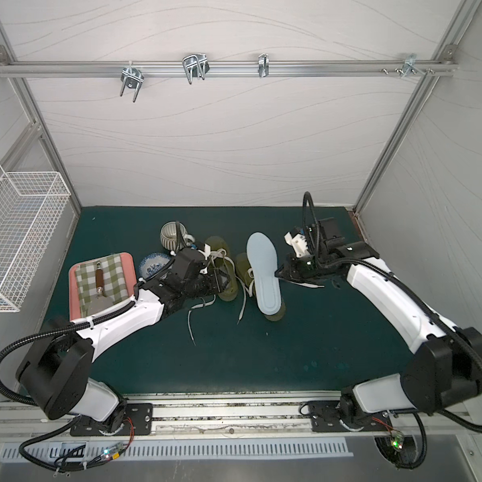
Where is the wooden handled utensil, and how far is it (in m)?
(99, 272), 1.020 m
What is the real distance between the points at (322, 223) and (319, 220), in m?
0.010
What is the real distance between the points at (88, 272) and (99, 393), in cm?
52.4
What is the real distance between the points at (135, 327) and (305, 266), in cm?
41.8
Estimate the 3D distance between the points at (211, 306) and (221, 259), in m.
0.156
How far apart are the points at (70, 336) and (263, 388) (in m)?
0.561
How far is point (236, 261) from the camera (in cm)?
102.7
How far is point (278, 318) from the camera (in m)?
0.915
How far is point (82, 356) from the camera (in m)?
0.423
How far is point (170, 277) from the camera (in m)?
0.667
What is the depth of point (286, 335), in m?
0.895
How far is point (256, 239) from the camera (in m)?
0.884
